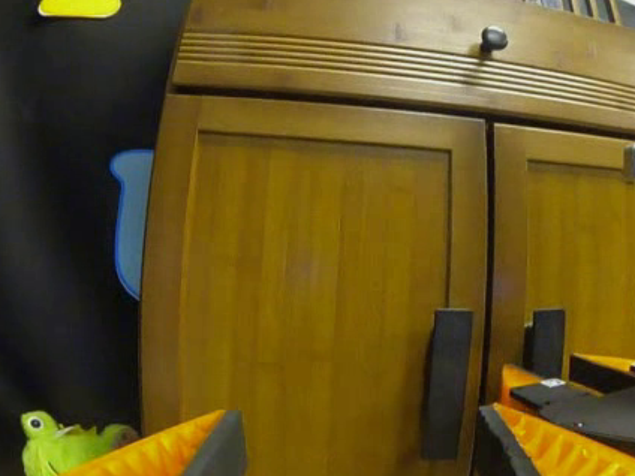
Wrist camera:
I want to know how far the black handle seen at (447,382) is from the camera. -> 33.7 cm.
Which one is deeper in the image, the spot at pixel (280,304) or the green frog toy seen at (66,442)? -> The green frog toy seen at (66,442).
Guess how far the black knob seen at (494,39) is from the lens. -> 37.8 cm.
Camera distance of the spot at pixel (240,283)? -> 36.7 cm.
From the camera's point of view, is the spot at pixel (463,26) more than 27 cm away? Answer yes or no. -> Yes.
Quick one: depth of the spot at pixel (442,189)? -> 38.5 cm.
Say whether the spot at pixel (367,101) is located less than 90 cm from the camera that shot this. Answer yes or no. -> Yes.
